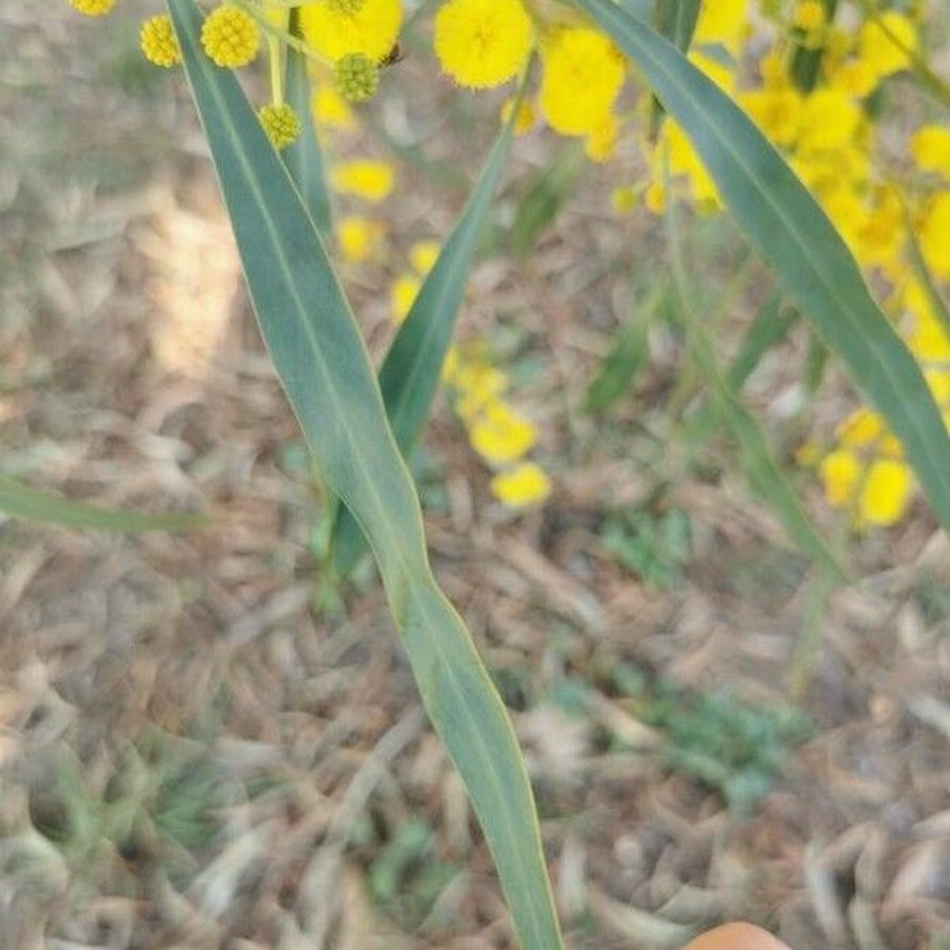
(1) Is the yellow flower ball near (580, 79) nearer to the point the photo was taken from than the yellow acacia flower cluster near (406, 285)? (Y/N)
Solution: Y.
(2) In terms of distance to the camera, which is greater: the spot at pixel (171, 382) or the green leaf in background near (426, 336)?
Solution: The spot at pixel (171, 382).
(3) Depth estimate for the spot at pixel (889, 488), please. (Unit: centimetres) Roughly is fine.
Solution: 34 cm.
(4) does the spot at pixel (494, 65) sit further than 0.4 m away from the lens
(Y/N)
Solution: N.
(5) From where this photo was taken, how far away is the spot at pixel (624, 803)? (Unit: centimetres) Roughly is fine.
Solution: 40 cm.
